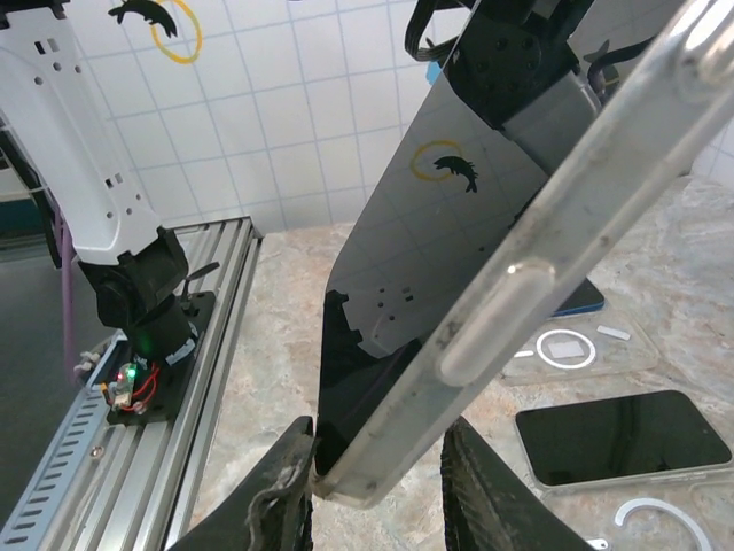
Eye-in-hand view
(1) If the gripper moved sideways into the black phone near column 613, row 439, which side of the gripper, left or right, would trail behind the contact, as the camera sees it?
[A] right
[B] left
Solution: B
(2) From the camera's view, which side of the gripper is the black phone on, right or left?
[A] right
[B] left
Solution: A
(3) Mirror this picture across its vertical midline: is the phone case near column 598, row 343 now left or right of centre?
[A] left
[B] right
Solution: A
